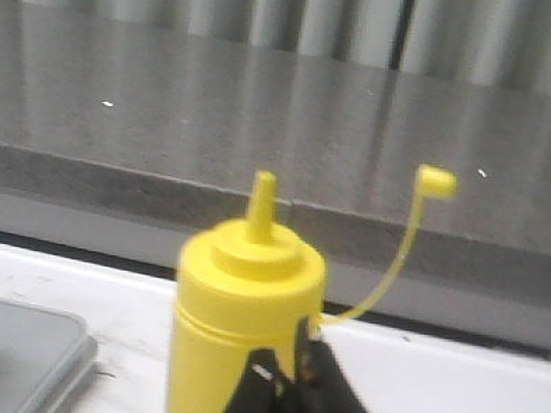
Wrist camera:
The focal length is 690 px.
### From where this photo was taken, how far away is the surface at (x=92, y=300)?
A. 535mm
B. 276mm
A.

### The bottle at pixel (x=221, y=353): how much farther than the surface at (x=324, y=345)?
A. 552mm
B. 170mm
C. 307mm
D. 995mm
B.

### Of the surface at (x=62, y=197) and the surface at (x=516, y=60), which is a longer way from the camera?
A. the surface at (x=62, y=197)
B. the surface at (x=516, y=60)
B.

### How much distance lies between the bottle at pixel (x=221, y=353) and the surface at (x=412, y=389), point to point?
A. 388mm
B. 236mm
B.

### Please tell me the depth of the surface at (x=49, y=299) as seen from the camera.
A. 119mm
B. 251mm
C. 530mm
C.

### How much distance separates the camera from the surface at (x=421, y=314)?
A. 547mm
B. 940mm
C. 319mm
A.

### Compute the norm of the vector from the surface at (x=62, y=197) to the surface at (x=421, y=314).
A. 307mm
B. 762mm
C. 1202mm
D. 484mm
A.

